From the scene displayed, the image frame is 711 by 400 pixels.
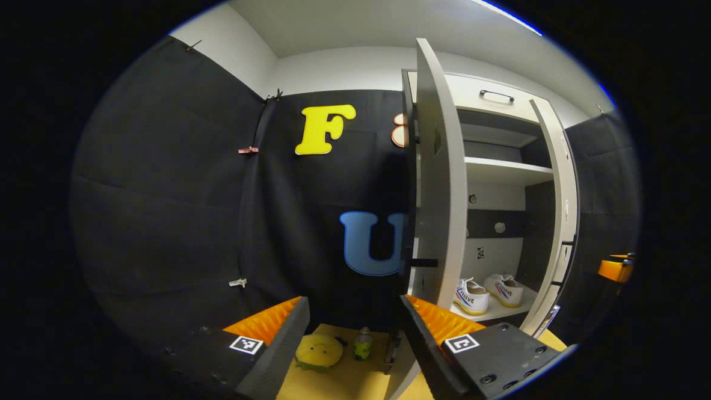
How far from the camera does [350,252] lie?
0.84 m

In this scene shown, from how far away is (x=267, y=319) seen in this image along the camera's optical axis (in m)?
0.09

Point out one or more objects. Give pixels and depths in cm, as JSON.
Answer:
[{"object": "small bottle", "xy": [362, 344], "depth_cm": 48.8}, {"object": "yellow plush", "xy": [319, 350], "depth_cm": 45.2}]

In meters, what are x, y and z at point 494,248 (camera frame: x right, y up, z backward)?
(0.530, -0.203, -0.572)

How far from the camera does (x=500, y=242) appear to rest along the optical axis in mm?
569

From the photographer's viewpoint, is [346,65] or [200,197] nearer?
[200,197]

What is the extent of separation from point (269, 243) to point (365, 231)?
46.6 cm

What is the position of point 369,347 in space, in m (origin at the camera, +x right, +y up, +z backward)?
(0.054, -0.594, -0.492)

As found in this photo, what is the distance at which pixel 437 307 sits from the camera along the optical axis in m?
0.11

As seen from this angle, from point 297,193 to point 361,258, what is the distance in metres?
0.46

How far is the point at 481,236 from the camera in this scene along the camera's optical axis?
0.59m

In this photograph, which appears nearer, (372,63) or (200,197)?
(200,197)

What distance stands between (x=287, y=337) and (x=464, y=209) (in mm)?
170

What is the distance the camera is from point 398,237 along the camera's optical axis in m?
0.82

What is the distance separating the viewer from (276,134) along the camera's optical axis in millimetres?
945

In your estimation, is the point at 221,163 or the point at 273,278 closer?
the point at 221,163

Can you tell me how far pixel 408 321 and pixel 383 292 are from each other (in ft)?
2.65

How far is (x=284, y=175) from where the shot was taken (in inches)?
35.55
